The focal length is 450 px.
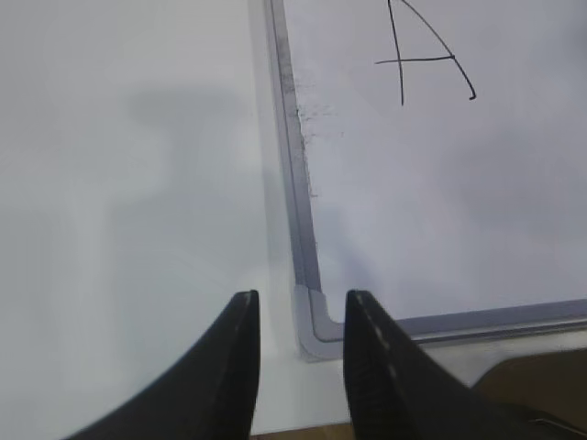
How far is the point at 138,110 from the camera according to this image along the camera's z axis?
0.389 m

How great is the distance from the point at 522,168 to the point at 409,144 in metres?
0.087

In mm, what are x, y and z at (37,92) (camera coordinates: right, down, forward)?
(-226, -99, 401)

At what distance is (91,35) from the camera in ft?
1.405

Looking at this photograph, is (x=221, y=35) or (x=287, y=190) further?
(x=221, y=35)

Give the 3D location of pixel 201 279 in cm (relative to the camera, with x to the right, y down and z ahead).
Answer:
(-6.6, 5.3, 32.3)

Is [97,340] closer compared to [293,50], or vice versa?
[97,340]

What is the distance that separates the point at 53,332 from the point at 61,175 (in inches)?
4.90

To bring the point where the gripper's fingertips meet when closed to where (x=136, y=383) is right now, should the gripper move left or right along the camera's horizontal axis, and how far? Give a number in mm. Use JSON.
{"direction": "left", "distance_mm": 105}

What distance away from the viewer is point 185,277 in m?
0.324

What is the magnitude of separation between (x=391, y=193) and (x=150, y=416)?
11.80 inches

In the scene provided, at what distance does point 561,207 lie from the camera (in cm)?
33.7

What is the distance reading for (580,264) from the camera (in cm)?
31.8

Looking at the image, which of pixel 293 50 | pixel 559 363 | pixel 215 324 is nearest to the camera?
pixel 215 324

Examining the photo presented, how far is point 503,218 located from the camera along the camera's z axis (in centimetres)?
33.5

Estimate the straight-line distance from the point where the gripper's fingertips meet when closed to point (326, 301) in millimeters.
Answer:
196

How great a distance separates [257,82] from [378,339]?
0.339m

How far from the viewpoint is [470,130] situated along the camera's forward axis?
0.369 meters

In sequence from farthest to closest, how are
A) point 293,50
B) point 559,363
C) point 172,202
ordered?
point 293,50 → point 172,202 → point 559,363

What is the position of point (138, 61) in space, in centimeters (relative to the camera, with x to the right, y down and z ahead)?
(-14.1, -13.0, 41.3)

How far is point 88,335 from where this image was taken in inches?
12.15

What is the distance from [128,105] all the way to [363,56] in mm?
211

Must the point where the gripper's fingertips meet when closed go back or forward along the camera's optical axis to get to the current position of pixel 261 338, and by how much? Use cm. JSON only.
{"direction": "forward", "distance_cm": 18.5}

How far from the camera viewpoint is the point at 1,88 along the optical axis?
0.404m

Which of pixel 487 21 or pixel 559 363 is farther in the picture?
pixel 487 21

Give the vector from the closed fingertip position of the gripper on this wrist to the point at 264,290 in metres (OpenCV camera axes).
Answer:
(-0.023, 0.025, 0.199)

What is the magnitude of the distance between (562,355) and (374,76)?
0.838ft
